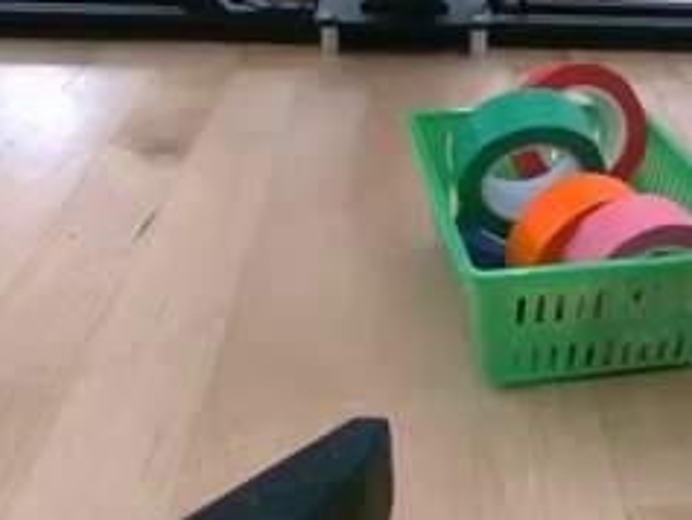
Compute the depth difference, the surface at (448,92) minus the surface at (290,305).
~8.6 inches.
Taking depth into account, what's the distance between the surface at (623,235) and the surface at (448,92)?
~12.4 inches.
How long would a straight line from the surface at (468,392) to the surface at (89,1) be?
~20.5 inches.
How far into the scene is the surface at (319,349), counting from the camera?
~14.9 inches.
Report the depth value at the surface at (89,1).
~29.6 inches.
